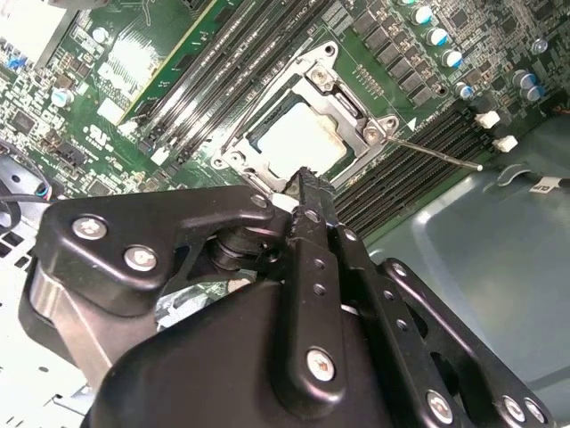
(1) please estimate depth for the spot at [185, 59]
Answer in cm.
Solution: About 18 centimeters.
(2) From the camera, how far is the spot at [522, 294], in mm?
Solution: About 158 millimeters.
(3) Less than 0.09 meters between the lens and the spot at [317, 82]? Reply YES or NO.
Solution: NO.
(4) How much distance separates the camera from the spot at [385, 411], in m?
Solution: About 0.07 meters.
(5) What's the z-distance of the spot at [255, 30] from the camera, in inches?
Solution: About 7 inches.
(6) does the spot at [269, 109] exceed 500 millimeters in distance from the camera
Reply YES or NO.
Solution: NO.
